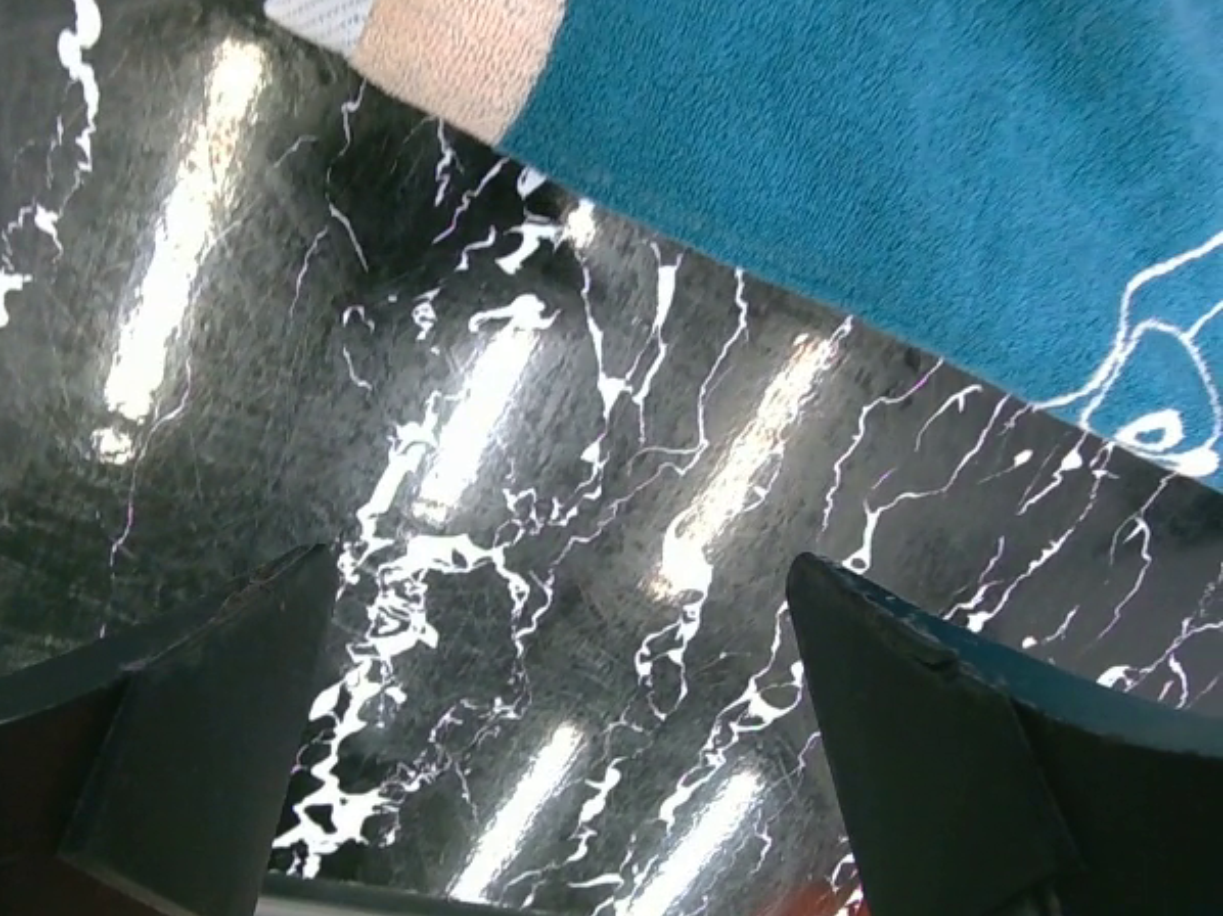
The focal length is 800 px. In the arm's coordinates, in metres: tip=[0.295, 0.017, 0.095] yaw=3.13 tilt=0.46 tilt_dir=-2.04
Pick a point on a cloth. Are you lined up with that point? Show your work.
Cloth: pixel (970, 160)
Going straight down, the gripper lands at: (499, 405)
Offset right in the picture ≈ 0.119 m
Offset up in the picture ≈ 0.066 m
Picture right, in the arm's axes = (cos(yaw), sin(yaw)) = (cos(3.13), sin(3.13)) = (-1.000, 0.012)
Picture up, in the arm's axes = (-sin(yaw), cos(yaw)) = (-0.012, -1.000)
Move = offset right × picture right + offset up × picture up = 0.119 × (-1.000, 0.012) + 0.066 × (-0.012, -1.000) = (-0.120, -0.065) m
New position = tip + move = (0.295, 0.017) + (-0.120, -0.065) = (0.175, -0.048) m
Distance to move = √((-0.120)² + (-0.065)²) = 0.136 m
Lined up (within 0.02 m)? 0.136 ≥ 0.02, so no
